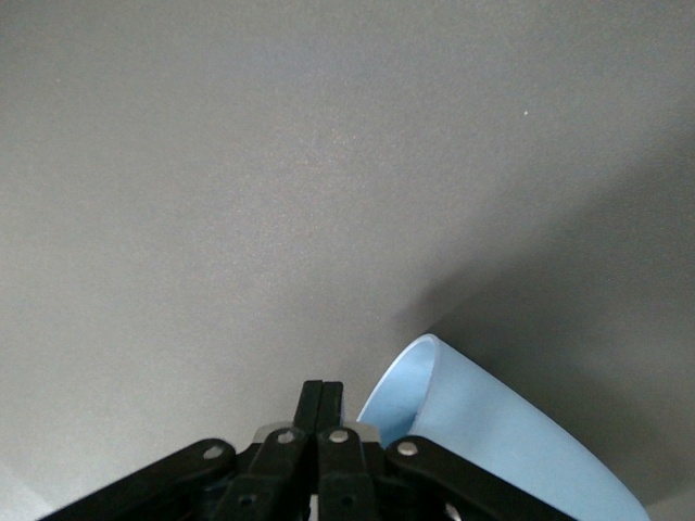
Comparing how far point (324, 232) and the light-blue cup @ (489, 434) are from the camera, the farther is point (324, 232).
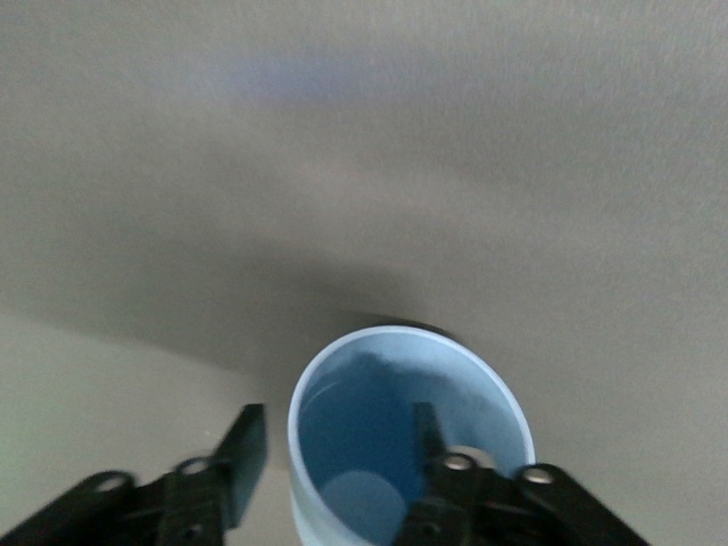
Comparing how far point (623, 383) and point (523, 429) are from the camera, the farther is point (623, 383).
